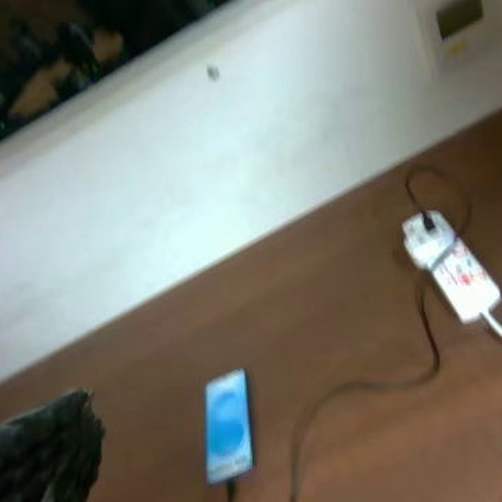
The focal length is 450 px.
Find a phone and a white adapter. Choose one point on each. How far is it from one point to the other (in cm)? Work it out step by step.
Phone: at (229, 439), depth: about 65.1 cm
White adapter: at (439, 253), depth: about 67.6 cm
Difference in the image plane: about 41.1 cm
Depth difference = 67.6 - 65.1 = 2.5 cm
Distance = sqrt(difference in the image plane^2 + depth difference^2) = sqrt(41.1^2 + 2.5^2) = 41.2 cm
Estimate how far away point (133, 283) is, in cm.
92.6
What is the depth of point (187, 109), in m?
0.742
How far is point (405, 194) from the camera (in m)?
0.847
